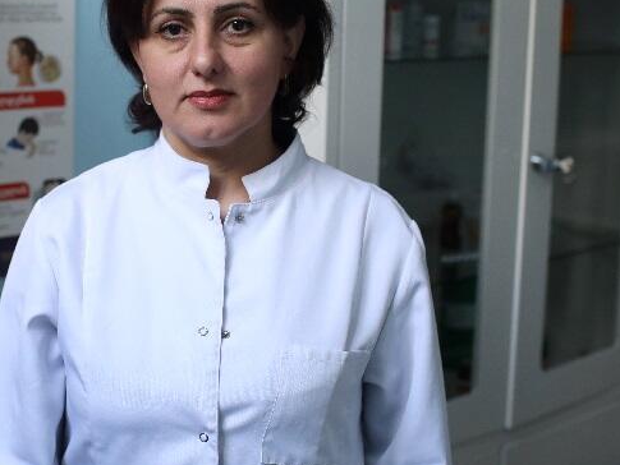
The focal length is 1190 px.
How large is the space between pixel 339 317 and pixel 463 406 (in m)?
0.96

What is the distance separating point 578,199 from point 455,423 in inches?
22.9

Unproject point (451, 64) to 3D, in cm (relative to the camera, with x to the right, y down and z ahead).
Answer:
(25, -30, 213)

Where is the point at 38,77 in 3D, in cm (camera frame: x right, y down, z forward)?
(-45, -26, 193)

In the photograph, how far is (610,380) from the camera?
266 cm

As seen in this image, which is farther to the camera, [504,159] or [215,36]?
[504,159]

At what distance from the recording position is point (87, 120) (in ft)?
6.69

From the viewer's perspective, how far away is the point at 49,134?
6.44 feet

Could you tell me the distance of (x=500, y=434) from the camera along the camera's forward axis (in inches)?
93.1

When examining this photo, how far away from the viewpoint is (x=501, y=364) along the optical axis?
2.32 metres

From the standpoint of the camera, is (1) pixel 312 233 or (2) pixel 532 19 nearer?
(1) pixel 312 233

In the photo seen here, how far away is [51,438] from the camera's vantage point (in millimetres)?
1363

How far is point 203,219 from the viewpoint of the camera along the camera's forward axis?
1349 mm

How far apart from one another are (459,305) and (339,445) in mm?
947

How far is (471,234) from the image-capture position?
2257 mm

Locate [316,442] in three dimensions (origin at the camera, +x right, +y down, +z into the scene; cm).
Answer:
(1, 23, 134)

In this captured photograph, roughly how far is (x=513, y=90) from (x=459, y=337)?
47 centimetres

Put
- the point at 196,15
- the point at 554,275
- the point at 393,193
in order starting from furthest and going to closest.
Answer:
the point at 554,275 > the point at 393,193 > the point at 196,15

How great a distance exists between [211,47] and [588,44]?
1330 mm

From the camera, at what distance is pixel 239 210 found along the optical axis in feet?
4.47

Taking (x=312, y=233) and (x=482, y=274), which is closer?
(x=312, y=233)

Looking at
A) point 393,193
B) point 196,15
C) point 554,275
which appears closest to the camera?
point 196,15

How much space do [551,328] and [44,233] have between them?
1423 mm
